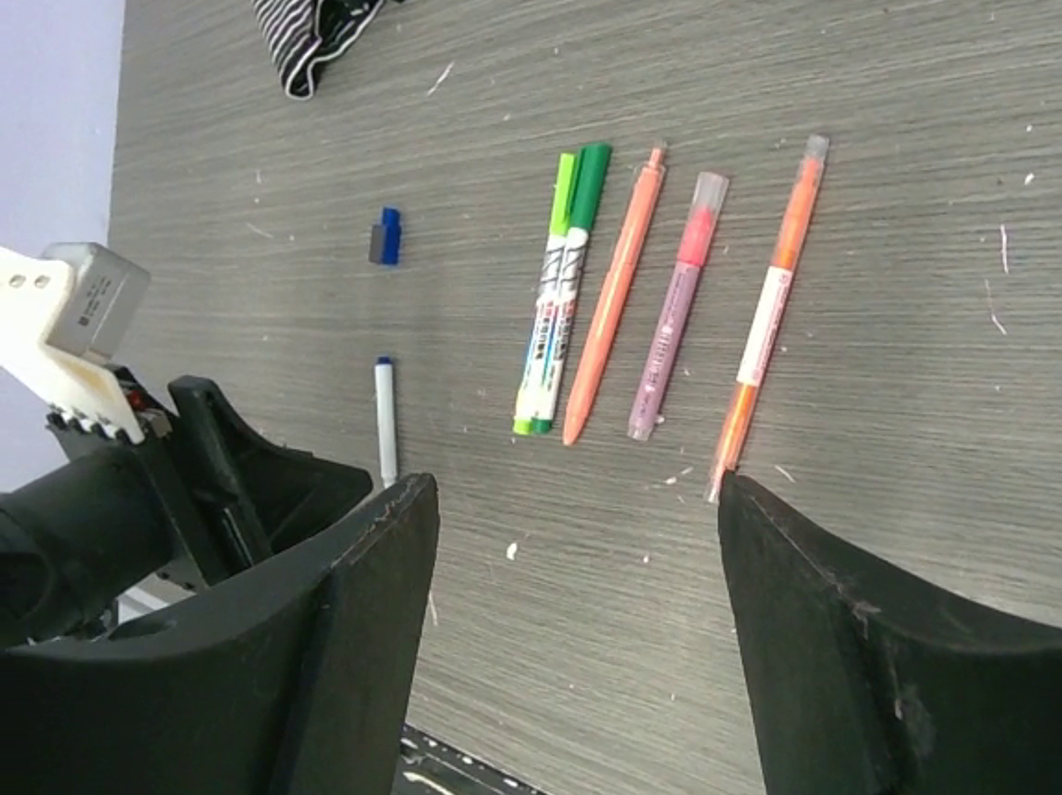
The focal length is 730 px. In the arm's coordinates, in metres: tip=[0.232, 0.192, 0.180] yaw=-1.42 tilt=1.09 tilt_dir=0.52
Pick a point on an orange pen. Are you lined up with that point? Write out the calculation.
Orange pen: at (763, 335)
Where the gripper would land if lowered vertically: (821, 476)
Gap right in the image ~ -0.019 m
Gap up in the image ~ 0.056 m
Image right, in the arm's axes = (cos(yaw), sin(yaw)) = (cos(-1.42), sin(-1.42)) = (0.150, -0.989)
Image up, in the arm's axes = (-sin(yaw), cos(yaw)) = (0.989, 0.150)
Move = gap right * image right + gap up * image up = -0.019 * (0.150, -0.989) + 0.056 * (0.989, 0.150) = (0.053, 0.027) m
New position = tip + move = (0.232, 0.192) + (0.053, 0.027) = (0.285, 0.219) m
Length of the move = sqrt(0.053**2 + 0.027**2) = 0.059 m
Lined up (within 0.02 m)? 0.059 >= 0.02, so no
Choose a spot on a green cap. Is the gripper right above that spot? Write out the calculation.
Green cap: at (594, 158)
Where the gripper would land if lowered vertically: (821, 476)
Gap right in the image ~ -0.096 m
Gap up in the image ~ 0.149 m
Image right, in the arm's axes = (cos(yaw), sin(yaw)) = (cos(-1.42), sin(-1.42)) = (0.150, -0.989)
Image up, in the arm's axes = (-sin(yaw), cos(yaw)) = (0.989, 0.150)
Move = gap right * image right + gap up * image up = -0.096 * (0.150, -0.989) + 0.149 * (0.989, 0.150) = (0.133, 0.117) m
New position = tip + move = (0.232, 0.192) + (0.133, 0.117) = (0.365, 0.309) m
Length of the move = sqrt(0.133**2 + 0.117**2) = 0.177 m
Lined up (within 0.02 m)? 0.177 >= 0.02, so no
